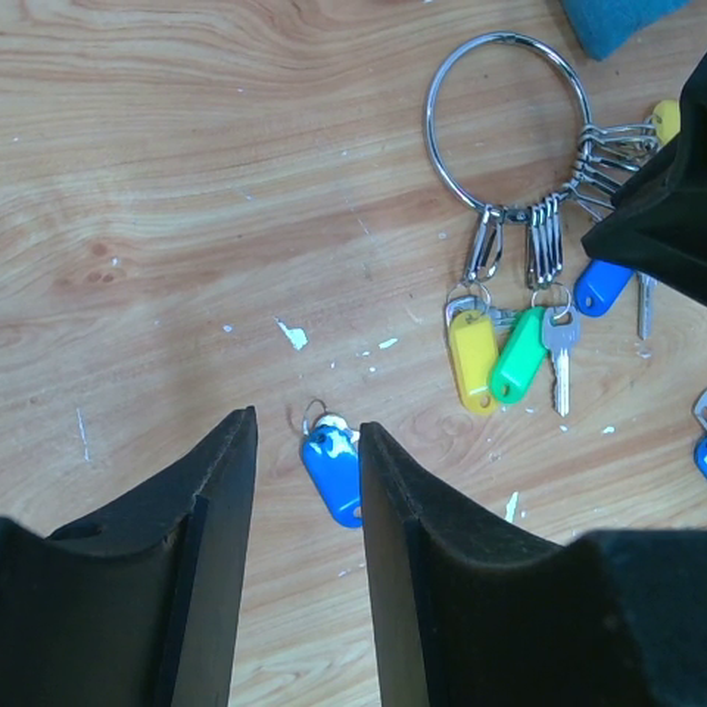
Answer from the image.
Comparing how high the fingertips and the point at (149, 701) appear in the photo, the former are higher.
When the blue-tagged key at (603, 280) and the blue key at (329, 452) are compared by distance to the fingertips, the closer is the blue key.
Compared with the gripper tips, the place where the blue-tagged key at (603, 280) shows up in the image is higher.
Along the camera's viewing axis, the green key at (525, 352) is 26 cm out.
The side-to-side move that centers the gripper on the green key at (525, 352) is 10 cm right.
